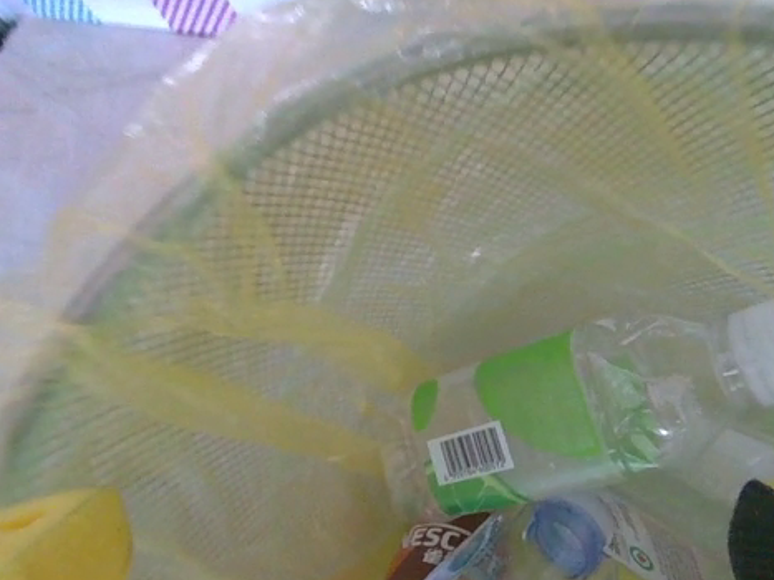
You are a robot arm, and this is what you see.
To reach the white-capped bottle seen at x=605, y=401, does the printed label seen at x=469, y=453 need to go left or right, judging by the image?
=> Right
With the gripper camera view in mind, would the printed label seen at x=469, y=453 be wider than 3 centimetres?
=> No
